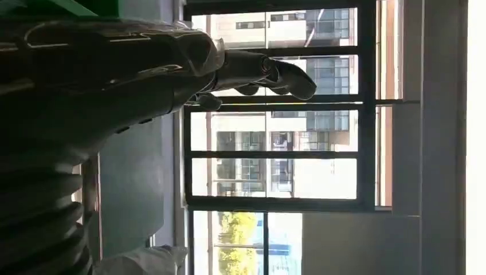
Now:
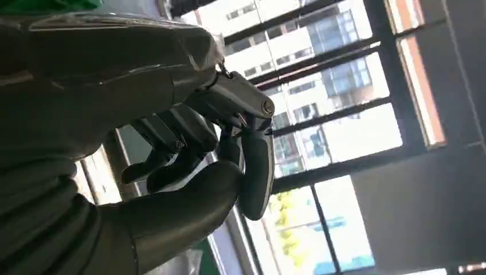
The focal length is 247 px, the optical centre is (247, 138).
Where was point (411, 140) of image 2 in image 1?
[364, 197]
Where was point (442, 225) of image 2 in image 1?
out of view
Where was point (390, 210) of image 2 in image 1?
[328, 254]
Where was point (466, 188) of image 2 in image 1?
[397, 253]
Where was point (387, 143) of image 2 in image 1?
[344, 193]
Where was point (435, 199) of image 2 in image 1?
[369, 255]
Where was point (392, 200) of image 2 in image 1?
[333, 245]
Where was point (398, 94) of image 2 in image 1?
[365, 152]
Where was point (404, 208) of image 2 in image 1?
[341, 256]
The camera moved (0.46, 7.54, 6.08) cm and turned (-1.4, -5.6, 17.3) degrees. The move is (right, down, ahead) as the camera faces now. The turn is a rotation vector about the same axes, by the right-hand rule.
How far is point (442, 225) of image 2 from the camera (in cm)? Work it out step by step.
In image 1: out of view, so can't triangulate
Estimated depth ≈ 164.2 cm
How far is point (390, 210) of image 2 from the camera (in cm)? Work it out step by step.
In image 1: (328, 254)
Lens distortion: small
Without the rotation = (328, 254) rotated by (1.4, 5.6, -17.3) degrees = (386, 218)
Parallax in y = 218 − 210 = 8 px, too small to triangulate
Estimated depth ≈ 172.8 cm
